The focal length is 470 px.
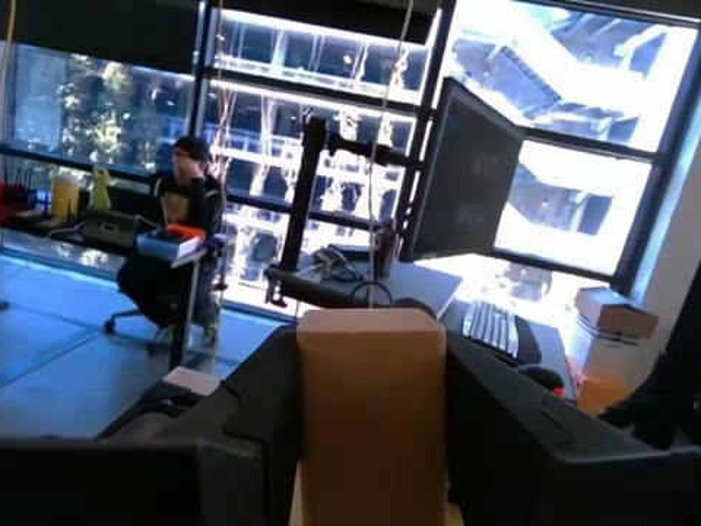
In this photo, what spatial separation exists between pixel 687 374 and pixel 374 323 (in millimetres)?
732

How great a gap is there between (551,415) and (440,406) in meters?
0.028

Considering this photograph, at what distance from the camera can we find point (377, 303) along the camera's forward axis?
3.890 ft

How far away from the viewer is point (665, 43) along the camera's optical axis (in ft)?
10.647

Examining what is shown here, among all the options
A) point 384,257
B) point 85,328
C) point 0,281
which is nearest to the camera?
point 384,257

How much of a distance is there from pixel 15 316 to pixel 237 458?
3.574 metres

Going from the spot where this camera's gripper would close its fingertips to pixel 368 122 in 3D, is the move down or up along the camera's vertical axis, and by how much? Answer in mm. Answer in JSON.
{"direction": "up", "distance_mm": 1024}

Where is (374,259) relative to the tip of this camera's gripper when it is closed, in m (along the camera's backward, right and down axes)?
(-1.266, 0.063, -0.030)

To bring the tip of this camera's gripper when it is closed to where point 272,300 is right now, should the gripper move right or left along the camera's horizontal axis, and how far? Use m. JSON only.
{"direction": "left", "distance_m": 0.231}

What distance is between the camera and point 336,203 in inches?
134.48

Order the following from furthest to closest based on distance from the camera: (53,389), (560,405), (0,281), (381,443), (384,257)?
(0,281), (53,389), (384,257), (381,443), (560,405)

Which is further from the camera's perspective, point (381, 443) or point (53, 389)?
point (53, 389)

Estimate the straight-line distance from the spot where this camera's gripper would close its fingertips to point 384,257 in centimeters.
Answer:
126.0

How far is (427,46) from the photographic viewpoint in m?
3.306

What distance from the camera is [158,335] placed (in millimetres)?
2974

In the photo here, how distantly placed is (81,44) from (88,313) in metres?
1.922

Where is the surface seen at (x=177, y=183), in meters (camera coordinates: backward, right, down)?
(-2.545, -0.954, -0.437)

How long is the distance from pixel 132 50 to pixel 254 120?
97.7 cm

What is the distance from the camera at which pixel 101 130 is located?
3.504 metres

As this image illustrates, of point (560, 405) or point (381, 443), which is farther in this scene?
point (381, 443)

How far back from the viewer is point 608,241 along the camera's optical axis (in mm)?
3528

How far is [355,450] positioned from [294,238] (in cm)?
120.9

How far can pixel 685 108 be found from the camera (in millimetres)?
3271

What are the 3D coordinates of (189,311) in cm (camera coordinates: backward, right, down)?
(-242.6, -84.8, 25.7)

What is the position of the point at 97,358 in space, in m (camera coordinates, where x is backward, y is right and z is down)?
(-2.618, -1.458, 0.550)

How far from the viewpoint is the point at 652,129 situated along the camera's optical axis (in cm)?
335.6

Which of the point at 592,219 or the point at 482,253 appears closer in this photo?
the point at 482,253
